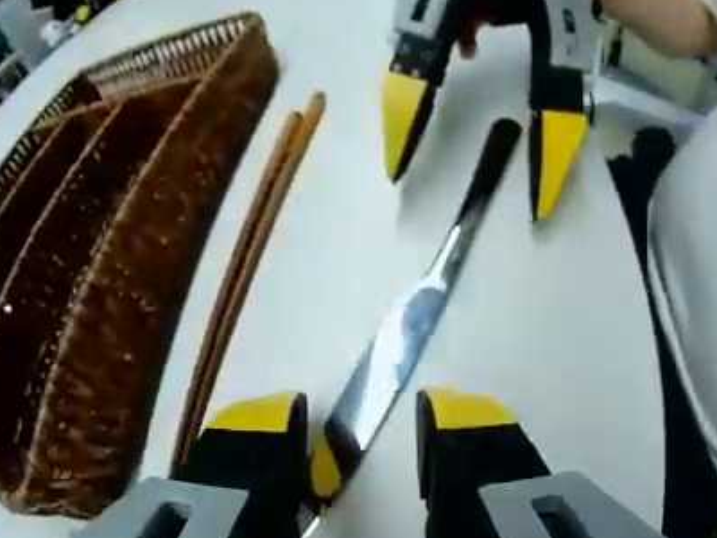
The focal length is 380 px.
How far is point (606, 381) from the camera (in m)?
0.114
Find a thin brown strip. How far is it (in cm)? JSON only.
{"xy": [296, 131], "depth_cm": 22.7}
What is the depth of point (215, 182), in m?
0.209
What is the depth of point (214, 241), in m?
0.194
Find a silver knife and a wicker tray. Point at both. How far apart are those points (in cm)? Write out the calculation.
Silver knife: pixel (384, 368), depth: about 13.8 cm
Wicker tray: pixel (49, 323), depth: about 16.8 cm
Offset across the image: about 18.7 cm
Depth offset = 16.8 - 13.8 = 3.0 cm
Straight-line distance = sqrt(offset across the image^2 + depth offset^2) = sqrt(18.7^2 + 3.0^2) = 18.9 cm
